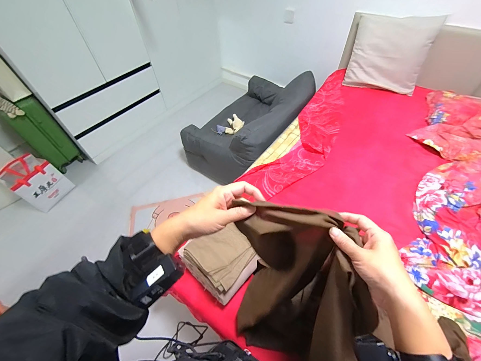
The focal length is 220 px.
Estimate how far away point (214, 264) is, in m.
0.727
